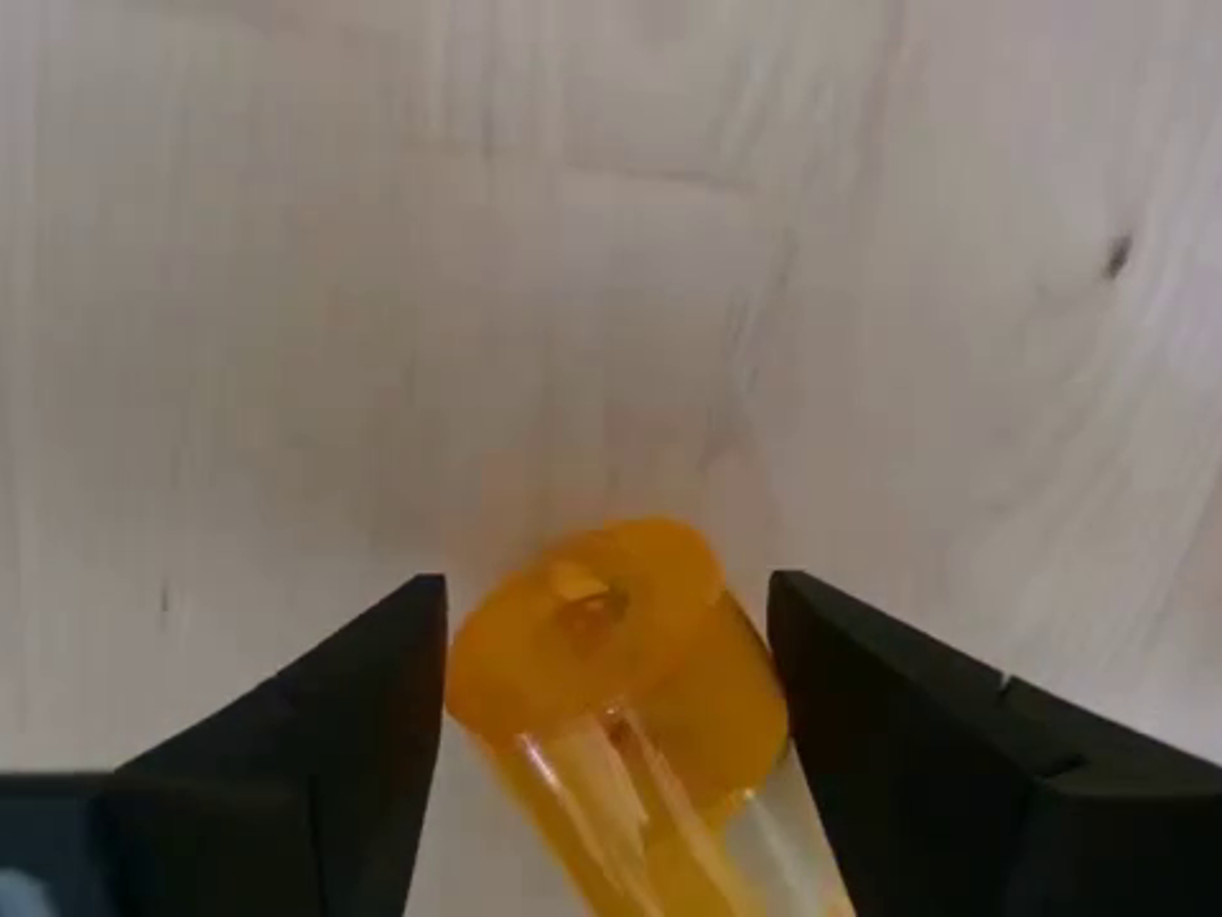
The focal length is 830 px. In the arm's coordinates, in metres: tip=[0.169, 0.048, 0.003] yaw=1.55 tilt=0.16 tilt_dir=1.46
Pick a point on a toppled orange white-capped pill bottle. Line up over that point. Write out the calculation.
Toppled orange white-capped pill bottle: pixel (614, 691)
Where the gripper would land: (604, 600)
Offset right in the image: about -0.004 m
Offset up in the image: about 0.000 m
Image right, in the arm's axes = (cos(yaw), sin(yaw)) = (cos(1.55), sin(1.55)) = (0.021, 1.000)
Image up, in the arm's axes = (-sin(yaw), cos(yaw)) = (-1.000, 0.021)
Move = offset right * image right + offset up * image up = -0.004 * (0.021, 1.000) + 0.000 * (-1.000, 0.021) = (0.000, -0.004) m
Goal = tip + move = (0.169, 0.048) + (0.000, -0.004) = (0.169, 0.044) m
Length of the move = sqrt(0.000^2 + (-0.004)^2) = 0.004 m
Lined up to begin with (within 0.02 m)? 0.004 < 0.02, so yes
